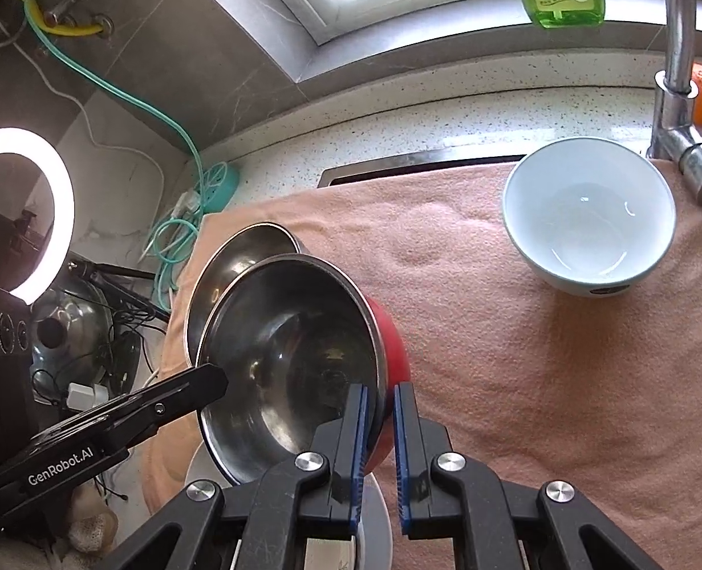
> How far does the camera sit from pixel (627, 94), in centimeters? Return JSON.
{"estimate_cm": 26.1}
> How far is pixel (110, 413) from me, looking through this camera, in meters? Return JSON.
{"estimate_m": 0.119}
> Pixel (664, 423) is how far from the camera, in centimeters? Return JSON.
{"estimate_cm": 13.8}
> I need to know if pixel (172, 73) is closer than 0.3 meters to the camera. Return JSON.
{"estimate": false}
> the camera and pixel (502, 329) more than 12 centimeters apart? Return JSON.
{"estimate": true}
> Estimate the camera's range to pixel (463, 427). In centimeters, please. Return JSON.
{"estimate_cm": 21.0}
